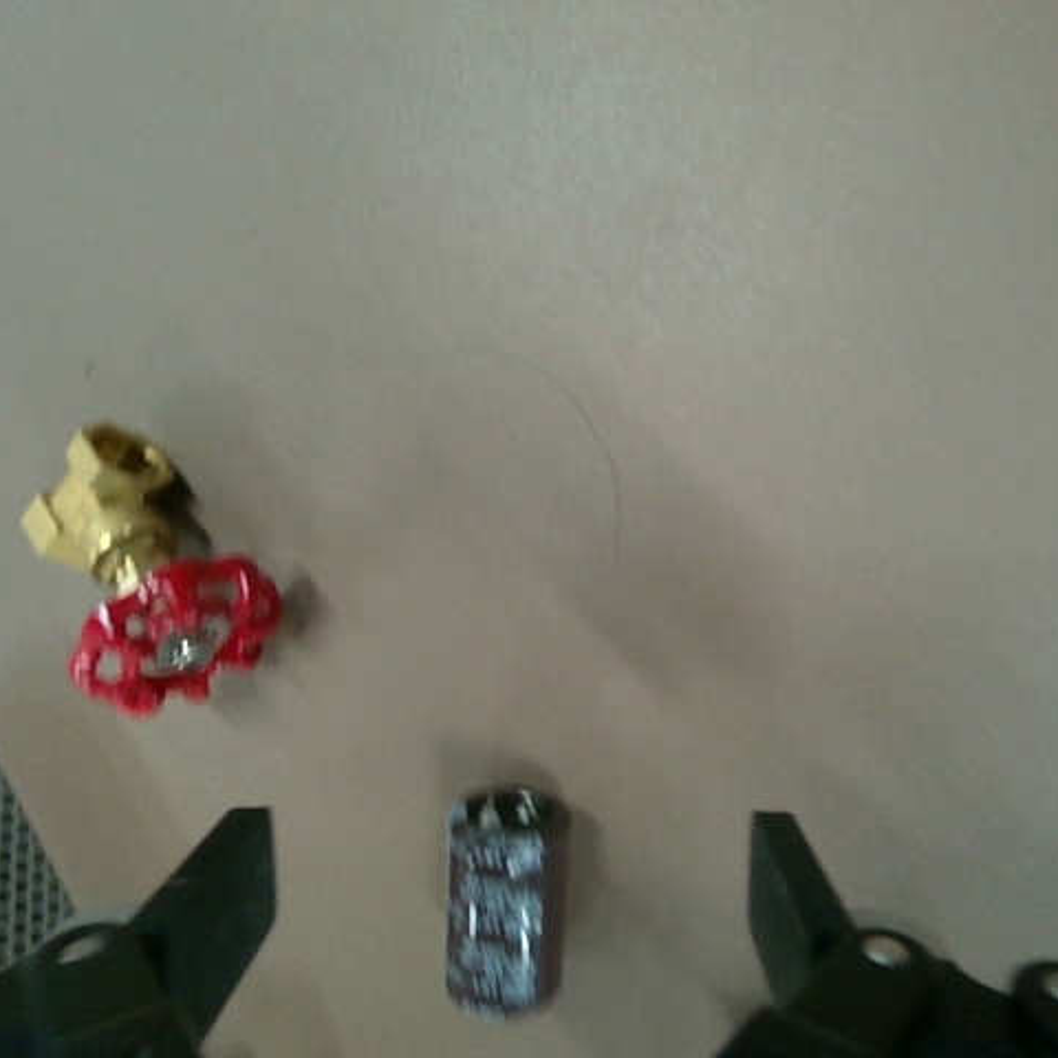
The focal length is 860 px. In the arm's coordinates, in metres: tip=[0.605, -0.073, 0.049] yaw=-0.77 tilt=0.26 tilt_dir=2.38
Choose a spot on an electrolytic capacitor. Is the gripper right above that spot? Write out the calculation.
Electrolytic capacitor: pixel (505, 832)
Going straight down, the gripper lands at: (579, 764)
Offset right in the image ≈ -0.013 m
Offset up in the image ≈ -0.010 m
Image right, in the arm's axes = (cos(yaw), sin(yaw)) = (cos(-0.77), sin(-0.77)) = (0.718, -0.696)
Image up, in the arm's axes = (-sin(yaw), cos(yaw)) = (0.696, 0.718)
Move = offset right × image right + offset up × image up = -0.013 × (0.718, -0.696) + (-0.010) × (0.696, 0.718) = (-0.016, 0.002) m
Target = tip + move = (0.605, -0.073) + (-0.016, 0.002) = (0.589, -0.071) m
Distance to move = √((-0.016)² + 0.002²) = 0.016 m
Lined up (within 0.02 m)? 0.016 < 0.02, so yes
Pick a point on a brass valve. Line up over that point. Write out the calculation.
Brass valve: pixel (104, 523)
Going straight down, the gripper lands at: (579, 764)
Offset right in the image ≈ -0.119 m
Offset up in the image ≈ 0.063 m
Image right, in the arm's axes = (cos(yaw), sin(yaw)) = (cos(-0.77), sin(-0.77)) = (0.718, -0.696)
Image up, in the arm's axes = (-sin(yaw), cos(yaw)) = (0.696, 0.718)
Move = offset right × image right + offset up × image up = -0.119 × (0.718, -0.696) + 0.063 × (0.696, 0.718) = (-0.042, 0.128) m
Target = tip + move = (0.605, -0.073) + (-0.042, 0.128) = (0.563, 0.055) m
Distance to move = √((-0.042)² + 0.128²) = 0.135 m
Lined up already (within 0.02 m)? 0.135 ≥ 0.02, so no
